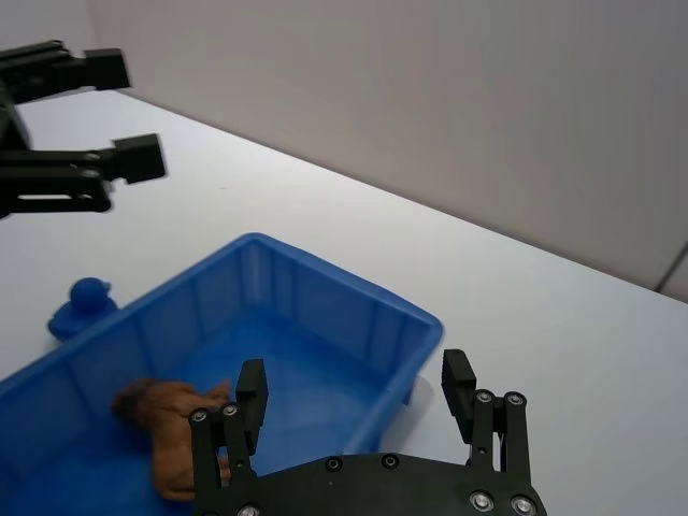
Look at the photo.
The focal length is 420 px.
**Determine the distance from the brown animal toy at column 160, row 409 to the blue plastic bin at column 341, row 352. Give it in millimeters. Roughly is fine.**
I get 142 mm.

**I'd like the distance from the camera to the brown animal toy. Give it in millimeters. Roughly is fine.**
I'd estimate 253 mm.

